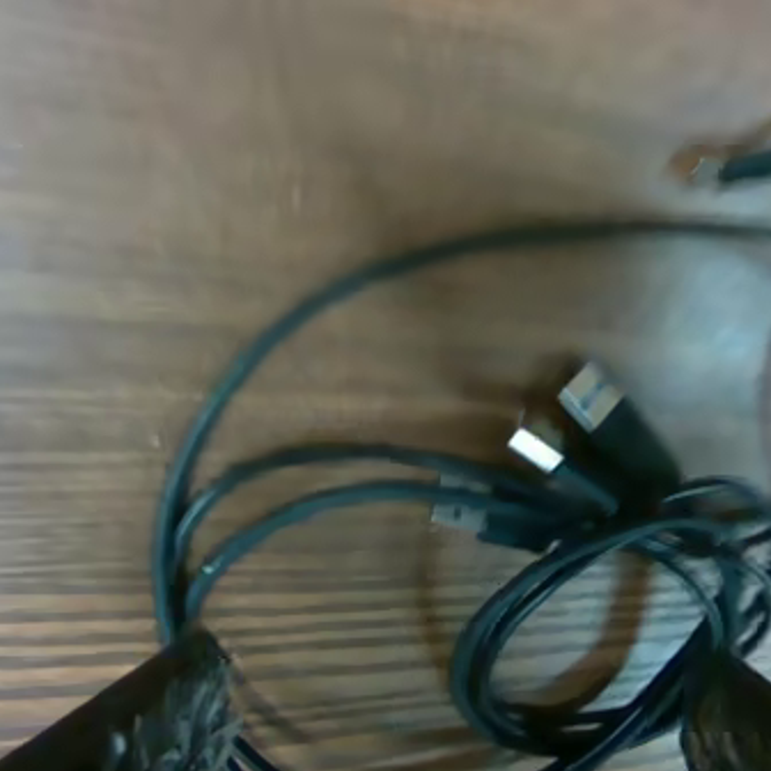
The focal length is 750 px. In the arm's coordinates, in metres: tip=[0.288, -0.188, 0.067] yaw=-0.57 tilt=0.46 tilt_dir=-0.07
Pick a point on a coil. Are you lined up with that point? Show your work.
Coil: pixel (522, 687)
Going straight down, the gripper lands at: (320, 486)
Offset right in the image ~ 0.053 m
Offset up in the image ~ -0.067 m
Image right, in the arm's axes = (cos(yaw), sin(yaw)) = (cos(-0.57), sin(-0.57)) = (0.842, -0.540)
Image up, in the arm's axes = (-sin(yaw), cos(yaw)) = (0.540, 0.842)
Move = offset right * image right + offset up * image up = 0.053 * (0.842, -0.540) + (-0.067) * (0.540, 0.842) = (0.008, -0.085) m
Goal = tip + move = (0.288, -0.188) + (0.008, -0.085) = (0.296, -0.273) m
Distance to move = sqrt(0.008**2 + (-0.085)**2) = 0.085 m
Lined up (within 0.02 m)? 0.085 >= 0.02, so no
